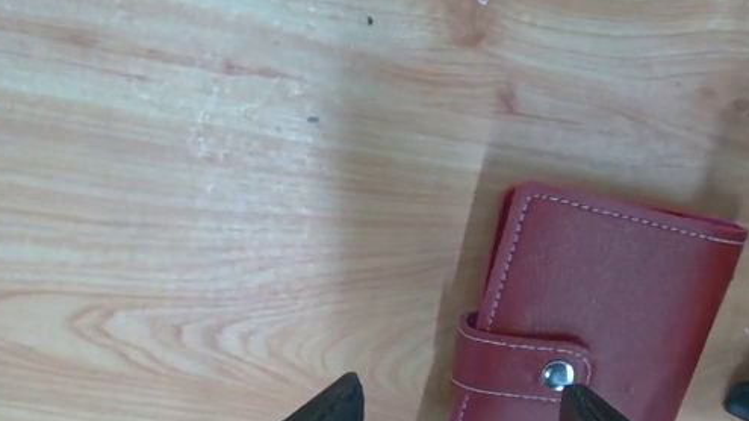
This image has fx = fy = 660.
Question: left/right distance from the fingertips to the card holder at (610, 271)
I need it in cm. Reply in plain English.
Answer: Close to 4.2 centimeters right.

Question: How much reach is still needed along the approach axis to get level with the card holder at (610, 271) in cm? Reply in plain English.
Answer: Roughly 4.9 centimeters ahead of the tips.

